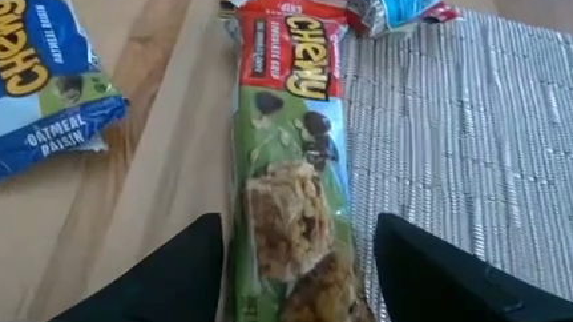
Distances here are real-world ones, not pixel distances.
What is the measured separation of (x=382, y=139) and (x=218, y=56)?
2.34 inches

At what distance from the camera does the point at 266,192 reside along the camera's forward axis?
0.327ft

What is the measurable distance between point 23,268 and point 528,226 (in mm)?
138

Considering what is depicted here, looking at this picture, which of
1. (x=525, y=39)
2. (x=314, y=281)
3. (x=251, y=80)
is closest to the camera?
(x=314, y=281)

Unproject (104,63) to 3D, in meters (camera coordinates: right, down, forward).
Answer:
(-0.058, -0.031, 0.132)

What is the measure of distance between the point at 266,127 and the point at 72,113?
0.050m

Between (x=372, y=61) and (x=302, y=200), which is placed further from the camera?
(x=372, y=61)

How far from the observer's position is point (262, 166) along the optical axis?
0.338ft

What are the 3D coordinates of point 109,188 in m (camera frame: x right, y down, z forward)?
(-0.047, 0.007, 0.112)

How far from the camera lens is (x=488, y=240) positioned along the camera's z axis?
0.417 ft

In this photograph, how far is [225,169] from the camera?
12.2 cm

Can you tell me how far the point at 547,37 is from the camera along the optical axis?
180 mm

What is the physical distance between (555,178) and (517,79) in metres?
0.041

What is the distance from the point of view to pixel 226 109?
5.19 inches

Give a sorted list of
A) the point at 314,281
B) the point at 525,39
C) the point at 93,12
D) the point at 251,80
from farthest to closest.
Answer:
the point at 525,39 > the point at 93,12 > the point at 251,80 > the point at 314,281

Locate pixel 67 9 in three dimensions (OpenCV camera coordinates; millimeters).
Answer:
(-64, -44, 121)

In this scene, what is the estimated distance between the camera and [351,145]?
13.4cm

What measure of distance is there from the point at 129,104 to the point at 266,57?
40 millimetres

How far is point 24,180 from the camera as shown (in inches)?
4.27

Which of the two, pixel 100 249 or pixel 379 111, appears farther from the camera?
pixel 379 111

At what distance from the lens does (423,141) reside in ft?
0.461

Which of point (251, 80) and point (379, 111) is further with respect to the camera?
point (379, 111)

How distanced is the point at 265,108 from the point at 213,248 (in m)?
0.039
